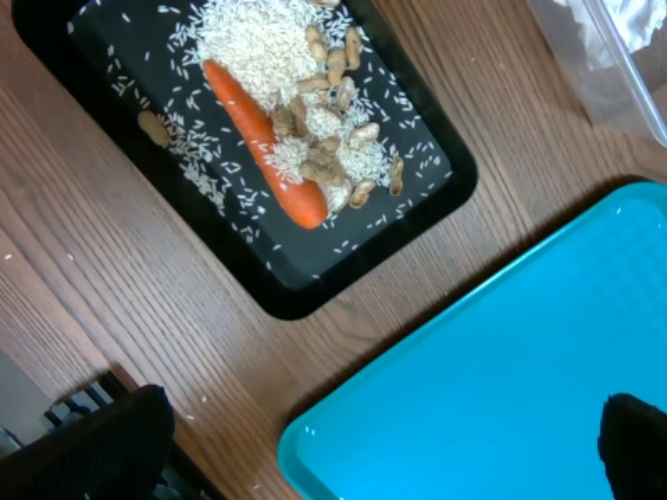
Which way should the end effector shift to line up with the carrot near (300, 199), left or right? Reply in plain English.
With respect to the fingers, the carrot near (300, 199) is located on the left.
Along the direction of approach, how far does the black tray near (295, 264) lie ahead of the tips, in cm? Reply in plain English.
The gripper's remaining advance to be level with the black tray near (295, 264) is 25.0 centimeters.
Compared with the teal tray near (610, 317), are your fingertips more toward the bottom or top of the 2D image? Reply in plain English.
The fingertips are closer to the bottom edge than the teal tray near (610, 317).
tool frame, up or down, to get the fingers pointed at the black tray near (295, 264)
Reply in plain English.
In gripper coordinates, pointing straight at the black tray near (295, 264) requires the gripper to move down.
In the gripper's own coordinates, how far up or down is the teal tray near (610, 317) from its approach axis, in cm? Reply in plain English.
The up/down move of the end effector in its own frame that lines it up with the teal tray near (610, 317) is 15.6 centimeters down.
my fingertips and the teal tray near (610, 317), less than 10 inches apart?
no
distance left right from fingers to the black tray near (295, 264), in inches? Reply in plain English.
Compared with the fingertips, the black tray near (295, 264) sits off to the side by 2.9 inches left.
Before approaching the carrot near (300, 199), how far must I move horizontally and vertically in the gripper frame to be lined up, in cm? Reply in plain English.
To line the gripper up with the carrot near (300, 199) in its own frame, it should move 6.2 centimeters left and 3.7 centimeters down.
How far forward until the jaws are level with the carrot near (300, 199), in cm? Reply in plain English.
Only counting the approach direction, the carrot near (300, 199) is forward of the fingertip plane by 23.6 centimeters.
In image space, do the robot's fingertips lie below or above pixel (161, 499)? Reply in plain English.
The robot's fingertips appear above pixel (161, 499) in the shot.
